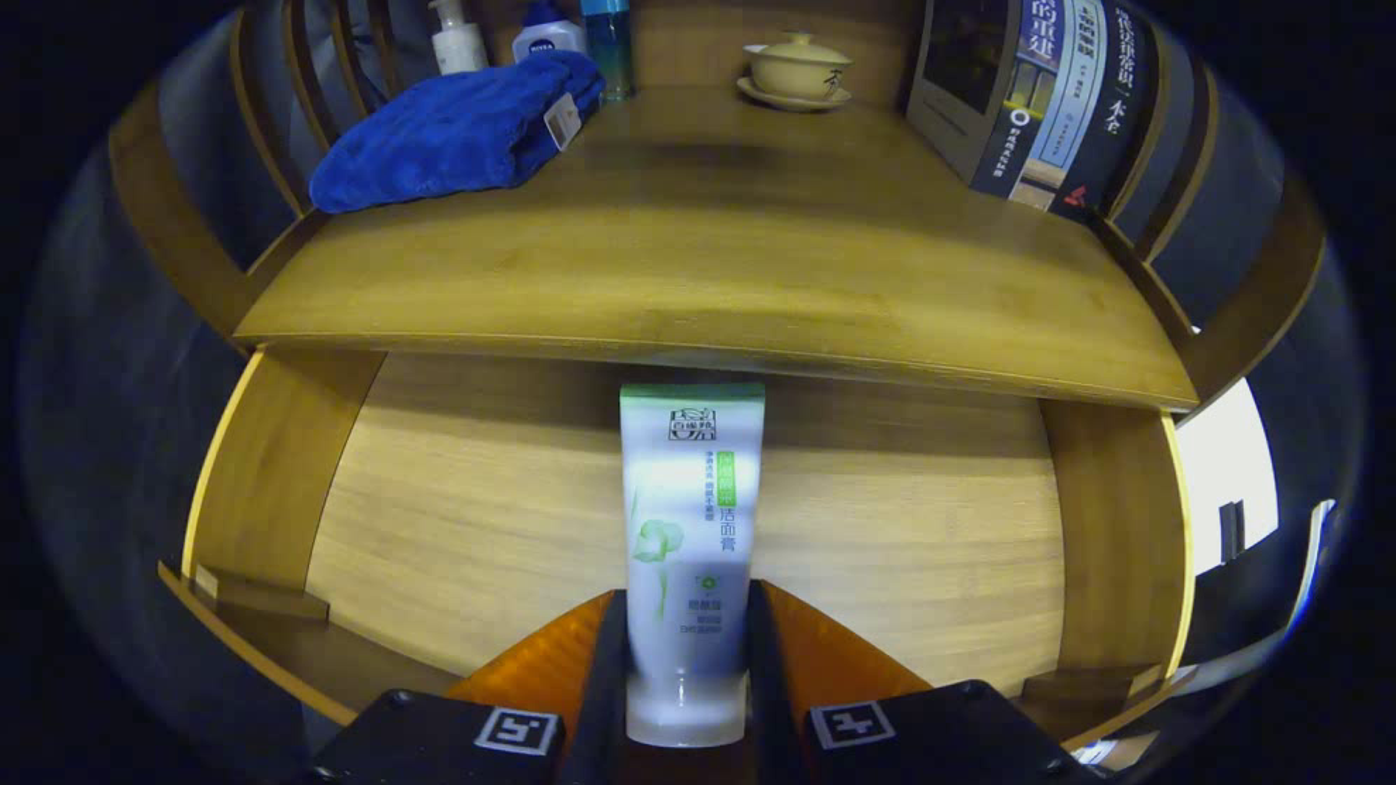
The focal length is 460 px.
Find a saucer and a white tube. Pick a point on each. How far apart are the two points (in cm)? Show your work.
Saucer: pixel (778, 100), depth ≈ 26.9 cm
White tube: pixel (690, 425), depth ≈ 12.6 cm
Difference across the image ≈ 28.7 cm
Depth difference = 26.9 - 12.6 = 14.3 cm
Straight-line distance = √(difference across the image² + depth difference²) = √(28.7² + 14.3²) = 32.1 cm
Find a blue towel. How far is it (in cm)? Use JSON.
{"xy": [452, 139], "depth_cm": 17.5}
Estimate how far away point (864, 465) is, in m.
0.266
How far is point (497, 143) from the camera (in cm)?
17.9
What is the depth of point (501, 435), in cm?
28.1
